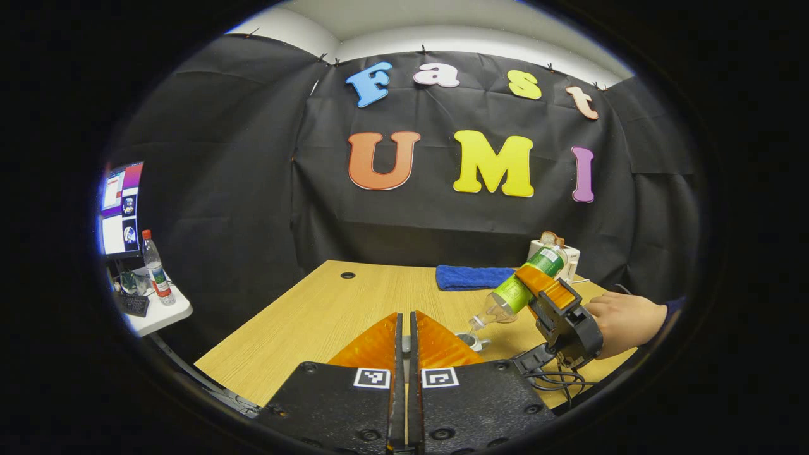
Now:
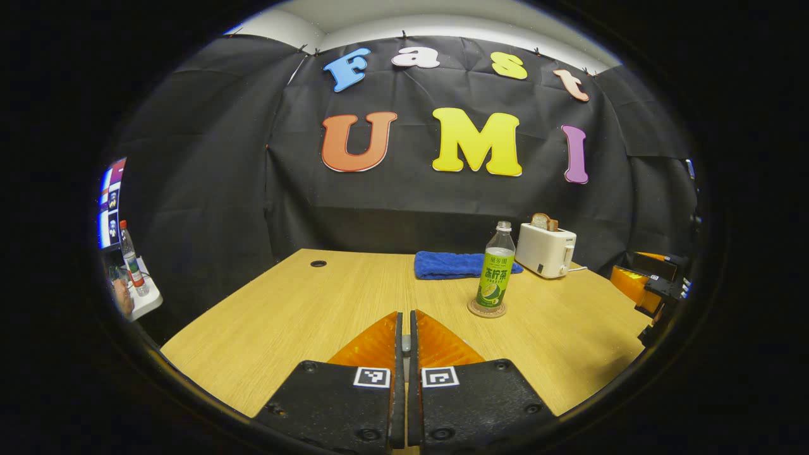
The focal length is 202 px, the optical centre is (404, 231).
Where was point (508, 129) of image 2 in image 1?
[523, 152]
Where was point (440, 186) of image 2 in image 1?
[459, 205]
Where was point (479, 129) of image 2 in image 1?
[496, 152]
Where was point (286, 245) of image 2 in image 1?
[311, 256]
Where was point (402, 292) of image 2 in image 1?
[427, 303]
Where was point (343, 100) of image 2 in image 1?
[367, 117]
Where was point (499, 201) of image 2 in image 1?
[512, 220]
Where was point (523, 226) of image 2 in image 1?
[533, 243]
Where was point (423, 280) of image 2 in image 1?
[446, 291]
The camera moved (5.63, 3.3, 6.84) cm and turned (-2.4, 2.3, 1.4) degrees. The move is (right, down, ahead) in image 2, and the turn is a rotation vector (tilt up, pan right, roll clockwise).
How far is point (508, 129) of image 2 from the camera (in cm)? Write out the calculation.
Same point in image 1: (523, 152)
Lens distortion: too large to triangulate
Estimated depth ≈ 63.2 cm
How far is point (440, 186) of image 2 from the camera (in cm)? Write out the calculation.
Same point in image 1: (459, 205)
Lens distortion: too large to triangulate
Estimated depth ≈ 70.6 cm
